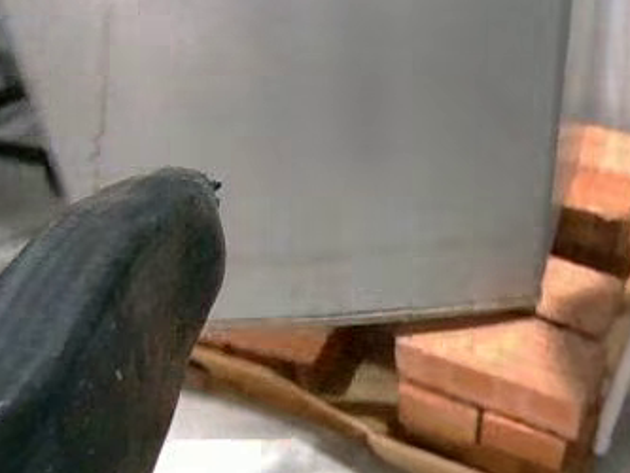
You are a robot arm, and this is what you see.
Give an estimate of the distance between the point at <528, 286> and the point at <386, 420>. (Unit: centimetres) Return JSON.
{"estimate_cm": 27.2}

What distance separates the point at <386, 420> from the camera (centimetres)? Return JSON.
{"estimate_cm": 96.3}

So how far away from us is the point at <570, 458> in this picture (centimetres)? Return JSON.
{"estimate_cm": 80.7}

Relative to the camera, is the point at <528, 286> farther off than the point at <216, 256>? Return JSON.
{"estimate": true}

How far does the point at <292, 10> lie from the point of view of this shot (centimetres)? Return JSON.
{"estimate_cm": 60.3}

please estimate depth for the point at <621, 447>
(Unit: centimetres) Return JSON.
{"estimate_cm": 90.4}

